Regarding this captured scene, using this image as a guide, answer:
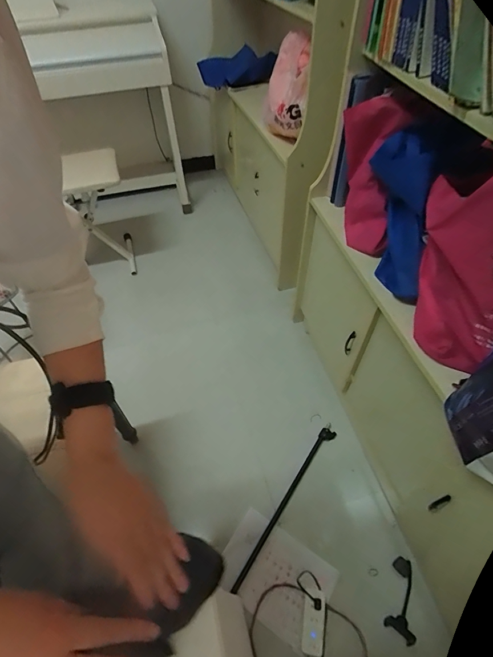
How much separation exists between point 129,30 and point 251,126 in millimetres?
664

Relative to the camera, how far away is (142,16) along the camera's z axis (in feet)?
4.924

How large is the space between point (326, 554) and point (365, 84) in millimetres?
1230

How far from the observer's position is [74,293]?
0.359m

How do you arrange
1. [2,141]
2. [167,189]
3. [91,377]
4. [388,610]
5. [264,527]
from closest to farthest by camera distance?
[2,141]
[91,377]
[388,610]
[264,527]
[167,189]

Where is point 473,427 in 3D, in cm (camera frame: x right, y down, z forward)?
(34.7, 15.1, 53.0)

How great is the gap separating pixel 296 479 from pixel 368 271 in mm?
716

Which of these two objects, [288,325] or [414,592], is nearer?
[414,592]

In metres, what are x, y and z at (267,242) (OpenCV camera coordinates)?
(0.112, -0.451, 1.821)

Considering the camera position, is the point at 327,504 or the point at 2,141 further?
the point at 327,504

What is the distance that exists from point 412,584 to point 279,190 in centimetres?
134.7

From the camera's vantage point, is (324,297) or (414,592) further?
(324,297)

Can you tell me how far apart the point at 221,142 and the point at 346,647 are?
2.354 meters

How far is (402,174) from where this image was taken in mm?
768

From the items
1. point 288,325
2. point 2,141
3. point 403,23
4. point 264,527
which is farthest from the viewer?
point 288,325

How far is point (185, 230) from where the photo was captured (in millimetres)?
2116

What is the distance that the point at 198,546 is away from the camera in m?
0.354

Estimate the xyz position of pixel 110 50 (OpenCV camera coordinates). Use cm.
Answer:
(-62.0, -126.7, 158.0)

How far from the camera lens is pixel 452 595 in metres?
0.875

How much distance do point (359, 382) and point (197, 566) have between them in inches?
33.94

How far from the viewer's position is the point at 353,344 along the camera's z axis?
41.44 inches

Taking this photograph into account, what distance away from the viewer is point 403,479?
975mm

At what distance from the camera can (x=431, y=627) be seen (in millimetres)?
846
